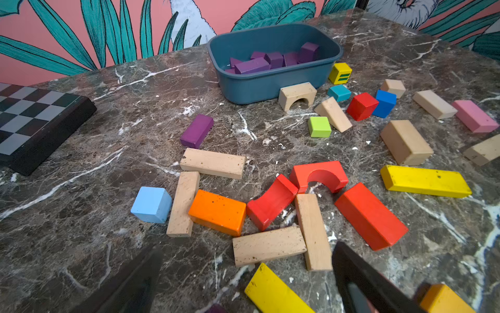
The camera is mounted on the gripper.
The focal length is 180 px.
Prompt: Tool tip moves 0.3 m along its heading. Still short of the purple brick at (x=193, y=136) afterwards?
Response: No

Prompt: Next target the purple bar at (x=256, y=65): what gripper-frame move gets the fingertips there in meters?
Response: right: 0.020; up: 0.073; forward: 0.302

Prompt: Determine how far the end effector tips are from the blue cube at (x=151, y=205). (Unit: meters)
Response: 0.143

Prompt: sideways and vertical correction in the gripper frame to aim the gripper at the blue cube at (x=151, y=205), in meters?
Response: left: 0.104; down: 0.050

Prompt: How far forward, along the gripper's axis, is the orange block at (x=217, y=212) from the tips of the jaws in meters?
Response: 0.079

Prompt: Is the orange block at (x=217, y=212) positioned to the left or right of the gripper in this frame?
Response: left

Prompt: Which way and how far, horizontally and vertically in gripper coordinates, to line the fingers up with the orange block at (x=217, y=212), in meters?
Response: left: 0.030; down: 0.053

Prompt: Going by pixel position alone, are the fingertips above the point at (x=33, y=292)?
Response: Yes

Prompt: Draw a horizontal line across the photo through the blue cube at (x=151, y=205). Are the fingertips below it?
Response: Yes

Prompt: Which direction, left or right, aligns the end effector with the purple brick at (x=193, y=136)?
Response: left

